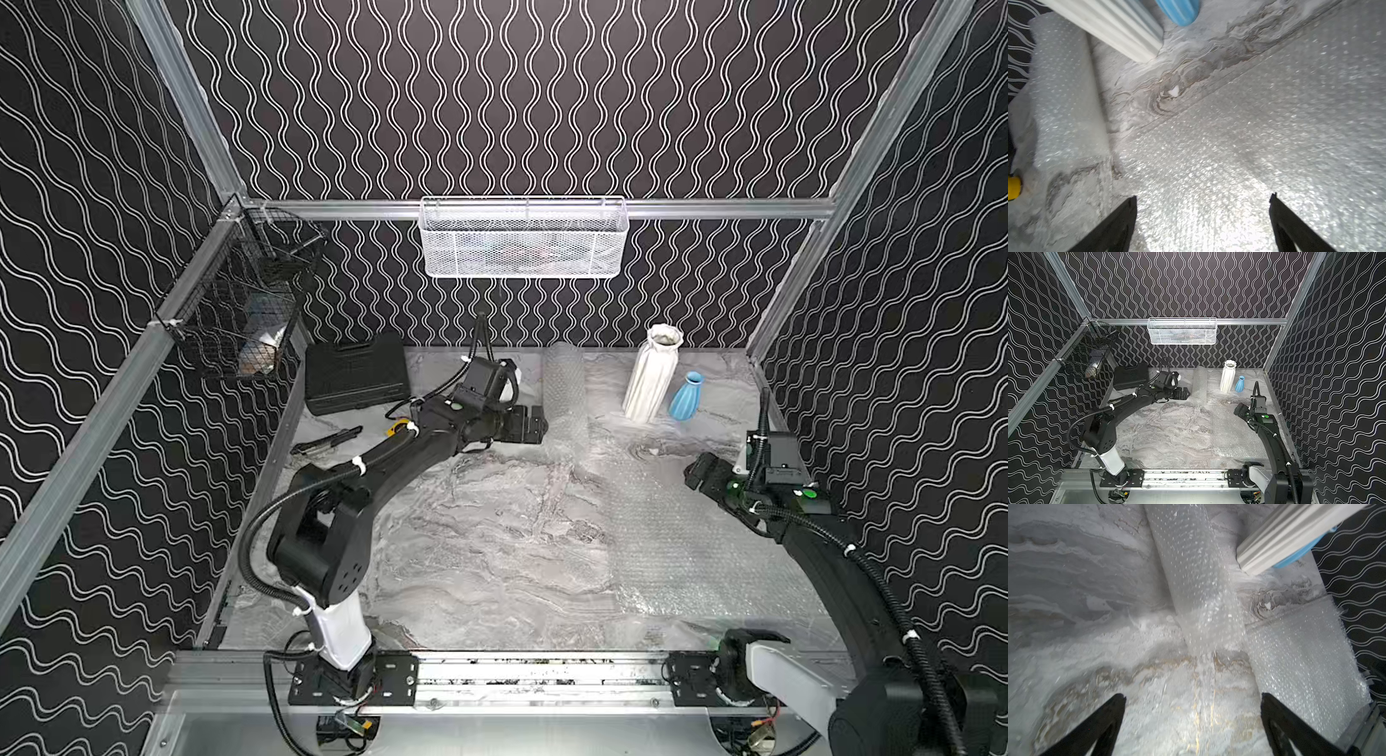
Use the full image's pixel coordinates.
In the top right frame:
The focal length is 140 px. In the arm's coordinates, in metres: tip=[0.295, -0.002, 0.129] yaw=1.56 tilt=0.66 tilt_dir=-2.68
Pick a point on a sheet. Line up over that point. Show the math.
Sheet: pixel (1272, 122)
Spot straight below the gripper: (1233, 174)
Error right in the picture ≈ 0.053 m
Error up in the picture ≈ 0.067 m
Picture right, in the arm's axes = (cos(yaw), sin(yaw)) = (cos(1.56), sin(1.56)) = (0.011, 1.000)
Picture up, in the arm's axes = (-sin(yaw), cos(yaw)) = (-1.000, 0.011)
Move = error right × picture right + error up × picture up = 0.053 × (0.011, 1.000) + 0.067 × (-1.000, 0.011) = (-0.066, 0.054) m
Goal = tip + move = (0.295, -0.002) + (-0.066, 0.054) = (0.229, 0.052) m
Distance to move = √((-0.066)² + 0.054²) = 0.085 m
Lined up to begin with (within 0.02 m)? 0.085 ≥ 0.02, so no
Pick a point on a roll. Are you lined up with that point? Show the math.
Roll: pixel (1063, 88)
Spot straight below the gripper: (1233, 174)
Error right in the picture ≈ -0.291 m
Error up in the picture ≈ 0.130 m
Picture right, in the arm's axes = (cos(yaw), sin(yaw)) = (cos(1.56), sin(1.56)) = (0.011, 1.000)
Picture up, in the arm's axes = (-sin(yaw), cos(yaw)) = (-1.000, 0.011)
Move = error right × picture right + error up × picture up = -0.291 × (0.011, 1.000) + 0.130 × (-1.000, 0.011) = (-0.133, -0.290) m
Goal = tip + move = (0.295, -0.002) + (-0.133, -0.290) = (0.162, -0.292) m
Distance to move = √((-0.133)² + (-0.290)²) = 0.319 m
Lined up (within 0.02 m)? 0.319 ≥ 0.02, so no
